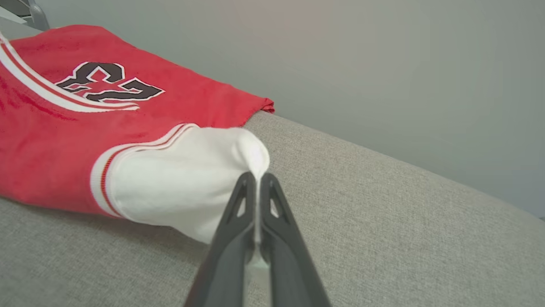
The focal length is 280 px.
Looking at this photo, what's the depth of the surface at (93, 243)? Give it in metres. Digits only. 0.177
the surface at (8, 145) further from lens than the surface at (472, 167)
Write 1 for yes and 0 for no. 0
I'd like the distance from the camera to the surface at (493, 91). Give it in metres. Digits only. 0.392
